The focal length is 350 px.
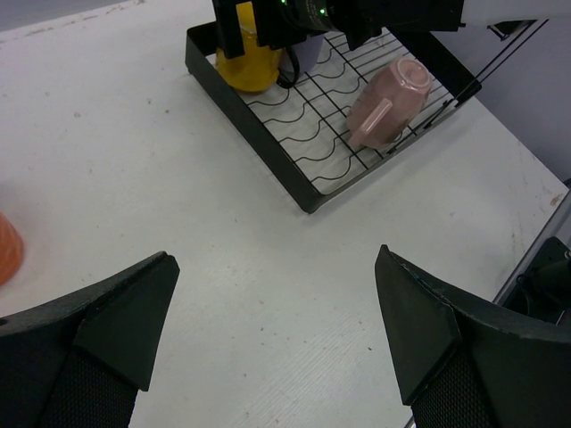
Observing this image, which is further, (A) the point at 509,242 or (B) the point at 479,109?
(B) the point at 479,109

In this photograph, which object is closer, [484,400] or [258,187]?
[484,400]

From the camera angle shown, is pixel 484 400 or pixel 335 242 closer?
pixel 484 400

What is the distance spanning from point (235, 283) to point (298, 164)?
0.601 ft

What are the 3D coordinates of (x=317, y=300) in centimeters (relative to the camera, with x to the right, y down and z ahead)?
(3.2, 10.1, 42.2)

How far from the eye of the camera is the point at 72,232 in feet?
1.23

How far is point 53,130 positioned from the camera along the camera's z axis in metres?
0.41

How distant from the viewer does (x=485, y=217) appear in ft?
1.83

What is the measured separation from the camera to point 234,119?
465mm

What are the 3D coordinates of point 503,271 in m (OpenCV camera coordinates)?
(0.323, 0.083, 0.523)

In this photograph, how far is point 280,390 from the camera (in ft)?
1.21

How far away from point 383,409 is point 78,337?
1.293 feet

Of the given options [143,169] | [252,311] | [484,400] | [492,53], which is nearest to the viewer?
[484,400]

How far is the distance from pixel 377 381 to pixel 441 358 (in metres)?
0.36

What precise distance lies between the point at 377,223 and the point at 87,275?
365 millimetres

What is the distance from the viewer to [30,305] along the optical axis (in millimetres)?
338

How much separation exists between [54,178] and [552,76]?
2.639ft

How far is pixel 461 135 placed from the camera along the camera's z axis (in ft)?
2.05

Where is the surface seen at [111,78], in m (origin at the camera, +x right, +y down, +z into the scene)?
(-0.244, -0.189, 0.468)

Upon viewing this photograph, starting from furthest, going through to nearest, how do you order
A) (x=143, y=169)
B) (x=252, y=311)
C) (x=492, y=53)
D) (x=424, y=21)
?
(x=492, y=53), (x=143, y=169), (x=252, y=311), (x=424, y=21)

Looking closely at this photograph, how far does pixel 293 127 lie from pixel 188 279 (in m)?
0.26

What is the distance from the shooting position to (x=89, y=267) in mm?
366

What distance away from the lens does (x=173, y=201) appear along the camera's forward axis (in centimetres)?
42.2
